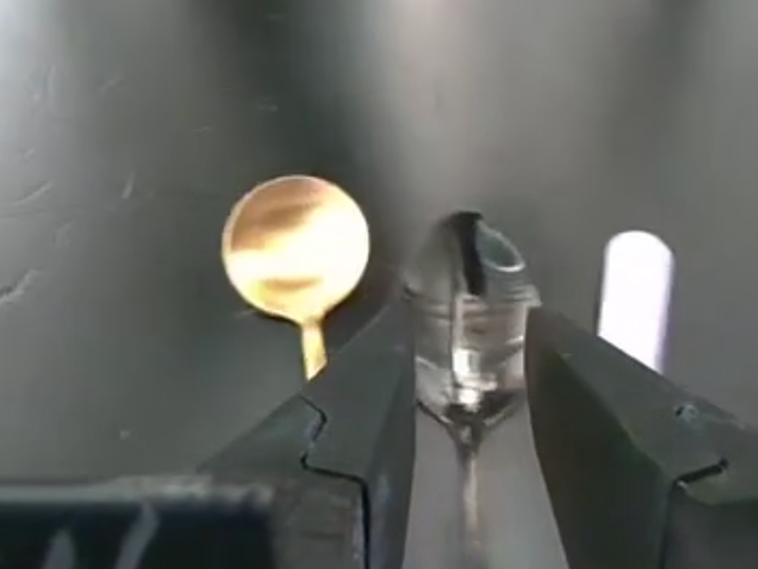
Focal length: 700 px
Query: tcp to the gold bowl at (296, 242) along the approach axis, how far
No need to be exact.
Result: 8 cm.
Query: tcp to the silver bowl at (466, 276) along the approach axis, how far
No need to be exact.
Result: 5 cm.
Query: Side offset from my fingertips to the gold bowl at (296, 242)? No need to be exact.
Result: Left: 4 cm.
